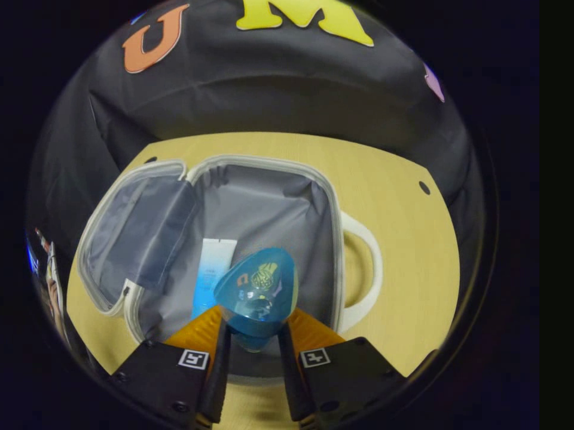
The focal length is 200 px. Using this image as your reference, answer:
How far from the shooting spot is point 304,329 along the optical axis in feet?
0.32

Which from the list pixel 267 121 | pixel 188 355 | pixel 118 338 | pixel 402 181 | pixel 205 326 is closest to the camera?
pixel 188 355

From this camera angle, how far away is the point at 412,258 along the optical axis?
0.30 meters

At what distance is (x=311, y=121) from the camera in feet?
1.87

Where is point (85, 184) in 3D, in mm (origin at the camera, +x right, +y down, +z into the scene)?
(-653, -148, 384)

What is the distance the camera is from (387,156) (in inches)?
19.98

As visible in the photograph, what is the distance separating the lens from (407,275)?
282 mm

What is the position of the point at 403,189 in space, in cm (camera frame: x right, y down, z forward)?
(29.2, -7.7, 42.1)

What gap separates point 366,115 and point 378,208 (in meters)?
0.38

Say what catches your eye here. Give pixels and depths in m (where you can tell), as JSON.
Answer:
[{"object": "white suitcase", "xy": [356, 262], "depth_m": 0.294}, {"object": "blue-and-white tube", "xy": [211, 272]}, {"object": "wooden table", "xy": [408, 239], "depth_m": 0.330}, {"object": "blue-capped bottle", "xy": [257, 286], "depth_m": 0.090}]

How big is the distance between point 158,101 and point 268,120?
355 millimetres

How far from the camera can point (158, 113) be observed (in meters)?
0.43

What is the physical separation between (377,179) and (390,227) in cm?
15.1

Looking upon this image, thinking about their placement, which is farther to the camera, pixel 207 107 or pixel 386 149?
pixel 386 149

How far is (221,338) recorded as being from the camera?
8.1 cm

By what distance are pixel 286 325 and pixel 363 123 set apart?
2.157 ft

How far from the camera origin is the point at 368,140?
595 mm

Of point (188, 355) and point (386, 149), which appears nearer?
point (188, 355)
